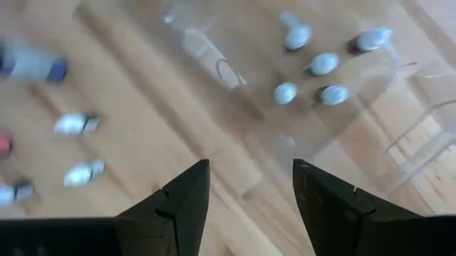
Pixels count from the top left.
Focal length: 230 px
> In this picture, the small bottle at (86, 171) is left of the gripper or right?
Left.
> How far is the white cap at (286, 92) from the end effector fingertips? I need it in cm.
11.5 centimeters.
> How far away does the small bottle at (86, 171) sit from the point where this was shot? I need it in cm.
24.4 centimeters.
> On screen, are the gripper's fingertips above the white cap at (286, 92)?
No.
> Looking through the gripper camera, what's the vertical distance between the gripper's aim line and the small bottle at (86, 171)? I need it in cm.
Down by 7.2 centimeters.
